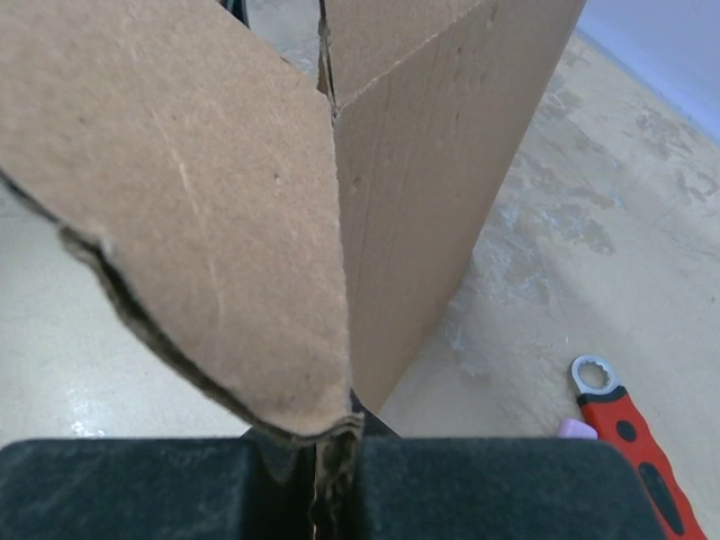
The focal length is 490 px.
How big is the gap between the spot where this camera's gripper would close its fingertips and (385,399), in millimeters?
200

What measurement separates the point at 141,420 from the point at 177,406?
25mm

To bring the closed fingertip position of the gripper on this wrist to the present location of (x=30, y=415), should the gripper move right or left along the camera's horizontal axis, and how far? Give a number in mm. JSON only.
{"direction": "left", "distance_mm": 219}

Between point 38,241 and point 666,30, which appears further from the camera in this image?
point 666,30

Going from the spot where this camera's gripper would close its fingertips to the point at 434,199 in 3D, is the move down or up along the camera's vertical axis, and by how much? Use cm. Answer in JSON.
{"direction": "up", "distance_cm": 5.6}

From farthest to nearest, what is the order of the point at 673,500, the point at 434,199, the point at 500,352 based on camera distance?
the point at 500,352 > the point at 673,500 > the point at 434,199

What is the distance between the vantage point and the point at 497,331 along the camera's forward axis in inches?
14.83

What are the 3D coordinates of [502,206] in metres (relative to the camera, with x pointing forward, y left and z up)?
(0.447, -0.126, 0.057)

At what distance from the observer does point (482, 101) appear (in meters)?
0.187

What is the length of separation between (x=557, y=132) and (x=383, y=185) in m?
0.426

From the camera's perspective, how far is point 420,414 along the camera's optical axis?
33.8cm

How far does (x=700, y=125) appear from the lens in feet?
1.707

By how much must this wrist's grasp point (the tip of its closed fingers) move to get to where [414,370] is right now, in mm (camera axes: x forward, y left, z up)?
(209, -51, -45)

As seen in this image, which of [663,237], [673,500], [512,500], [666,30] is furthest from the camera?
[666,30]

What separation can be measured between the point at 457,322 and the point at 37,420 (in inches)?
12.23

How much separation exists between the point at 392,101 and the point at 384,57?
0.012m

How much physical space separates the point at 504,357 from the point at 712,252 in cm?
21.5

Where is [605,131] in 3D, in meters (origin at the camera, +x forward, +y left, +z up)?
(0.508, -0.246, 0.140)

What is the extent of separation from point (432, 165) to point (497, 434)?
0.767 ft

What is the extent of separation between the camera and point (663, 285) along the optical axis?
16.03 inches

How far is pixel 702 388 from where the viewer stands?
1.177 ft

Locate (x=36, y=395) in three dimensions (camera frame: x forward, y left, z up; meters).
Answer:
(0.331, 0.232, -0.090)

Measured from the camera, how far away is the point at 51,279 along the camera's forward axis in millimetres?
385

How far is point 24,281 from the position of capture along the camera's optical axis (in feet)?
1.255

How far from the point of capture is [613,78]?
0.558m

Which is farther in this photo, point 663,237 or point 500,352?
point 663,237

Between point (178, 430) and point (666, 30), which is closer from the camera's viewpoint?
point (178, 430)
